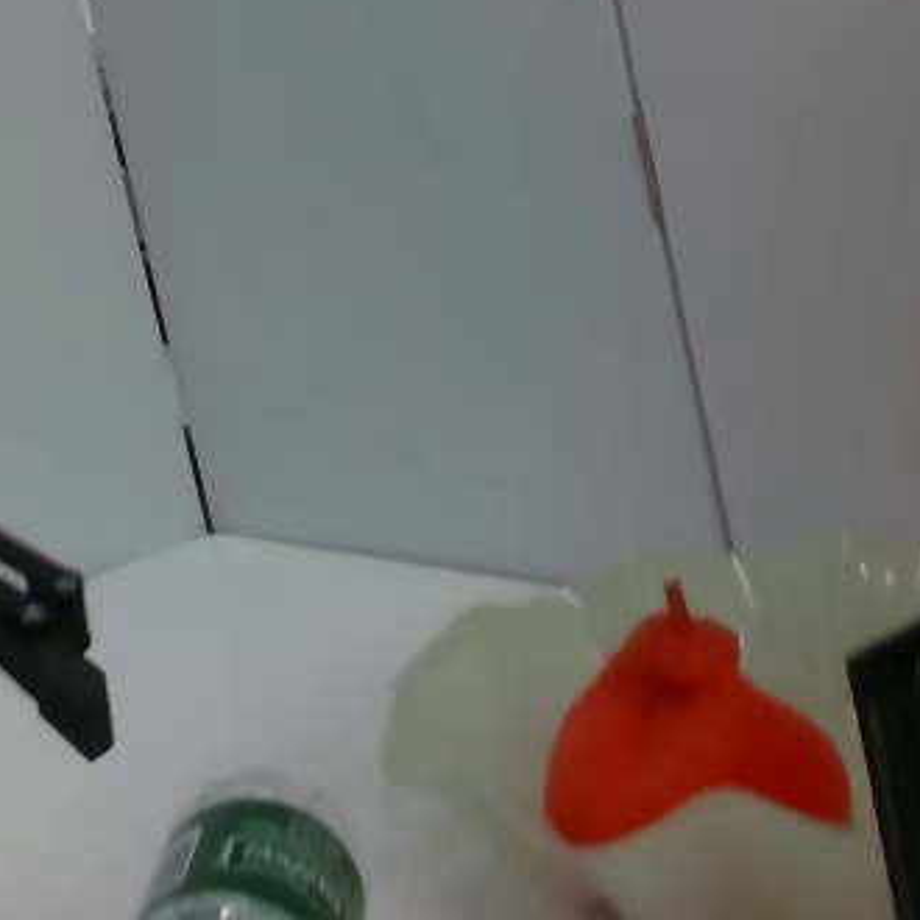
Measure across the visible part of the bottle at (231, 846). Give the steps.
Real size ≈ 4.9 cm
Edge pixels: (165, 846), (347, 846)
Size in pixels = 347 − 165 = 182 px
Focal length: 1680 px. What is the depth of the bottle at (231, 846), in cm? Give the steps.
Distance from the camera = focal length × real size ÷ size in pixels = 1680 × 4.9 ÷ 182 = 45.2 cm
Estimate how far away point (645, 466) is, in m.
0.719
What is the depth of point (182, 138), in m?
0.949
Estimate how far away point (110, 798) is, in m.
0.651
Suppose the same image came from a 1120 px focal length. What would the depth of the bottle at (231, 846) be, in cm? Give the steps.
Distance from the camera = focal length × real size ÷ size in pixels = 1120 × 4.9 ÷ 182 = 30.2 cm
